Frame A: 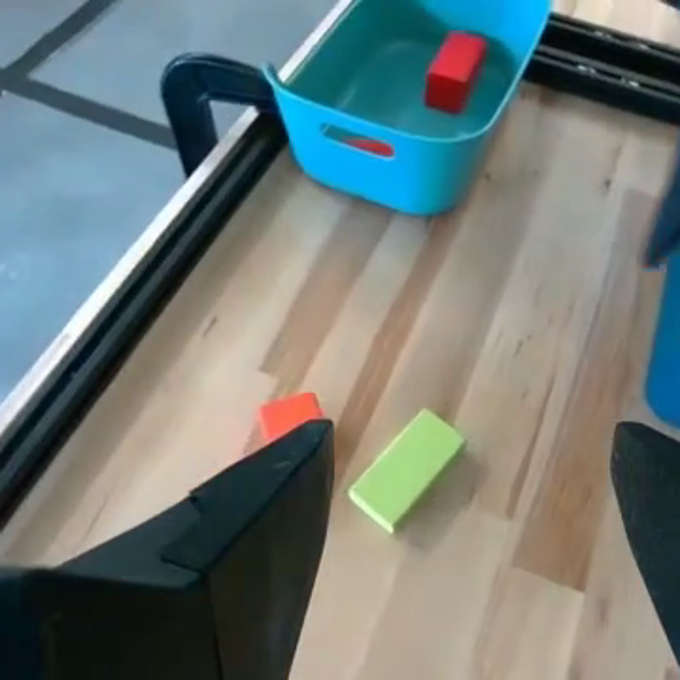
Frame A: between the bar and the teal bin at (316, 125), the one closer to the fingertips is the bar.
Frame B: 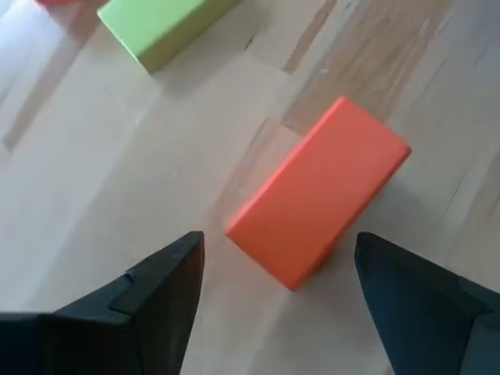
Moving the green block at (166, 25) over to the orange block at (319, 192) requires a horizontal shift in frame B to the right.
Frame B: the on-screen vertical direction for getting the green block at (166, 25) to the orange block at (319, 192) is down
